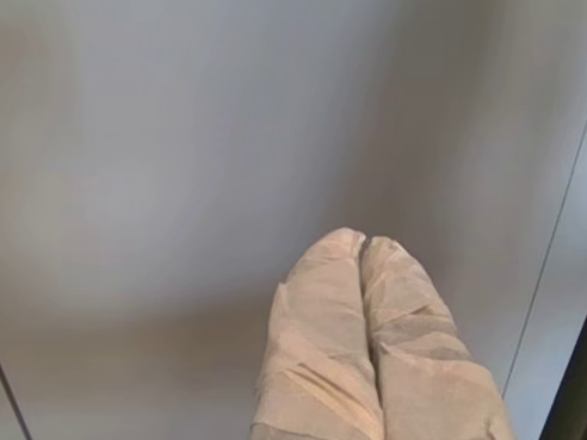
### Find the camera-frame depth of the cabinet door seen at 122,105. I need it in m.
About 0.474 m.

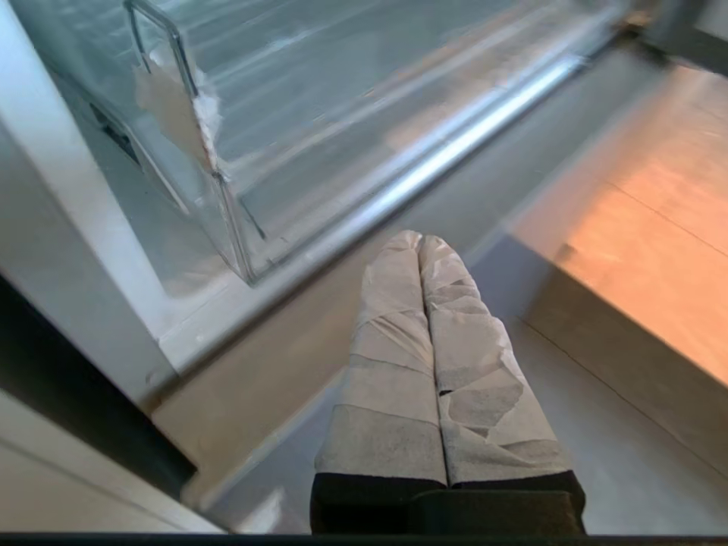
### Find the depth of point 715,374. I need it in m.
About 1.157 m.

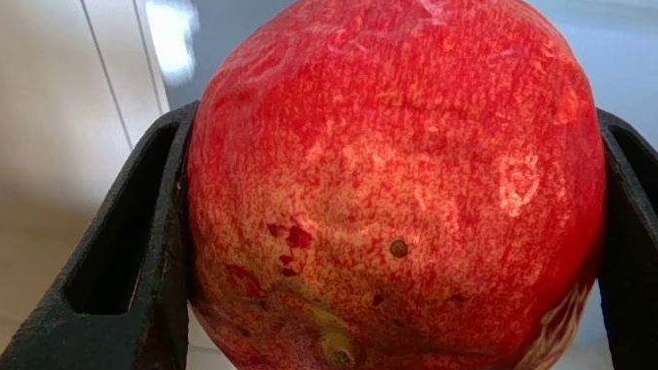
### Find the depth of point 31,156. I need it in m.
About 0.850 m.

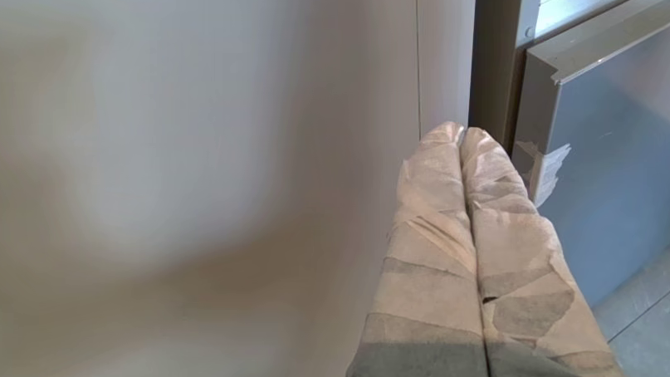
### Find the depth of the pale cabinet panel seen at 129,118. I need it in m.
About 0.387 m.

